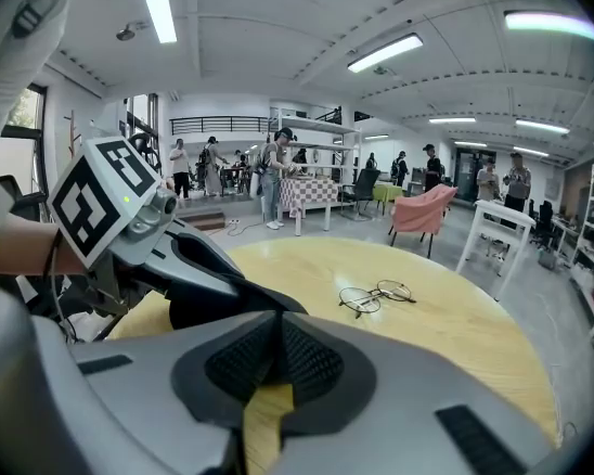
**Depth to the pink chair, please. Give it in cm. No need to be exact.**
~161cm

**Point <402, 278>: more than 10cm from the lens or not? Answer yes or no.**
yes

